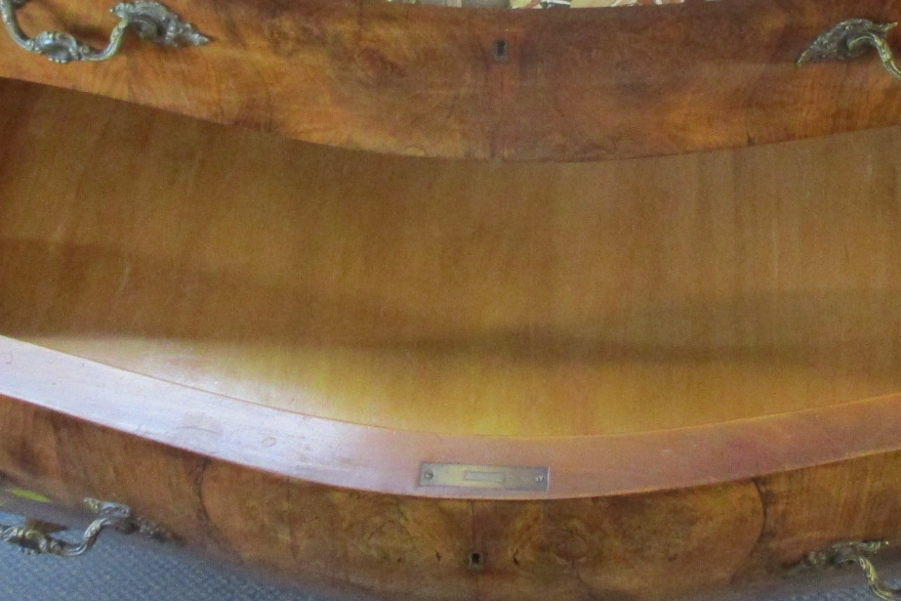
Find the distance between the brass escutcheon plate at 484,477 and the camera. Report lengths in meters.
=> Estimated at 1.151 m.
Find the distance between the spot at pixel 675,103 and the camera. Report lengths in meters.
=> Estimated at 1.266 m.
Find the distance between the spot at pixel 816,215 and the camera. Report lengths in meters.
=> Estimated at 1.562 m.
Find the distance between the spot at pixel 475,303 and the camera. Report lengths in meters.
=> Estimated at 1.519 m.
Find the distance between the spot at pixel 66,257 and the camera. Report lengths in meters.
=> Estimated at 1.517 m.
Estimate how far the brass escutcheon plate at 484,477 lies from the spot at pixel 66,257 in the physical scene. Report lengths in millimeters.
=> Looks like 497 mm.
